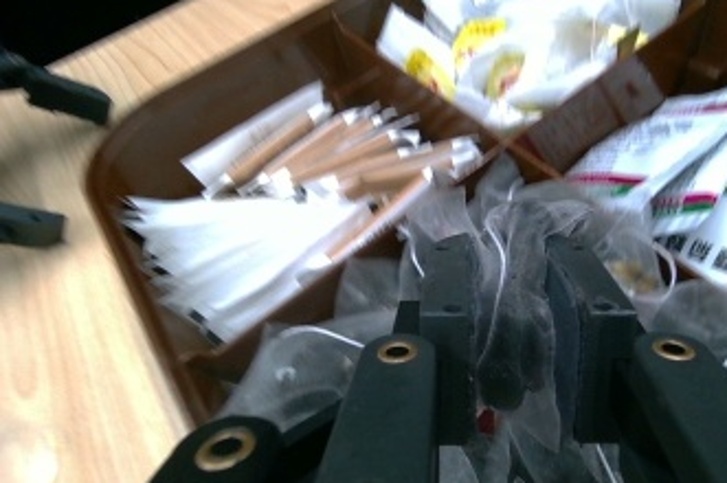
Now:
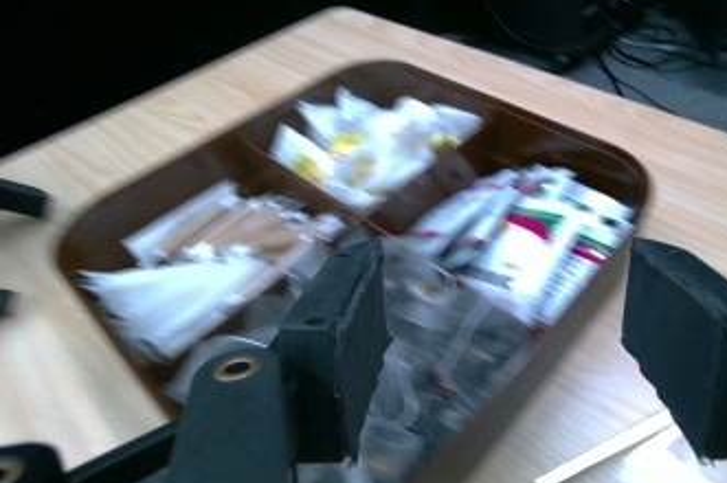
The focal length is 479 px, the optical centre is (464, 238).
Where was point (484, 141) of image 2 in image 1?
[680, 38]
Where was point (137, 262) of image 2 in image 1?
[201, 190]
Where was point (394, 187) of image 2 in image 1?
[550, 101]
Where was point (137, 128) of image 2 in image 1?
[214, 19]
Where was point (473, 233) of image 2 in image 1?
[694, 183]
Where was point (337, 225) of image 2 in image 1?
[469, 154]
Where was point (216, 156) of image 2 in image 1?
[299, 48]
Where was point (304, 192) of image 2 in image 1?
[420, 101]
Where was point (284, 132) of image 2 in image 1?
[392, 17]
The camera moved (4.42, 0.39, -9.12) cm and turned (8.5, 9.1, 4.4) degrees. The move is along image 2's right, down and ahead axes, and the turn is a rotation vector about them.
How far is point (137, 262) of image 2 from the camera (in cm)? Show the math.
Same point in image 1: (201, 190)
Lens distortion: small
Without the rotation = (201, 190) rotated by (-8.5, -9.1, -4.4) degrees = (91, 286)
Parallax in x = 91 - 137 = -46 px
Pixels from centre = 91 - 464 = -373 px
Depth = (focal length * move right - pixels from centre * move ahead) / parallax = (479 * 4.42 - (-373) * (-9.12)) / (-46) = (2117.18 - 3401.76) / (-46) = -1284.58 / (-46) = 27.9 cm
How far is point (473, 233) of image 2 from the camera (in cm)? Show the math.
Same point in image 1: (694, 183)
Lens distortion: small
Without the rotation = (694, 183) rotated by (-8.5, -9.1, -4.4) degrees = (603, 242)
Parallax in x = 603 - 473 = 130 px
Pixels from centre = 603 - 464 = 139 px
Depth = (focal length * move right - pixels from centre * move ahead) / parallax = (479 * 4.42 - 139 * (-9.12)) / 130 = (2117.18 - (-1267.68)) / 130 = 3384.86 / 130 = 26.0 cm
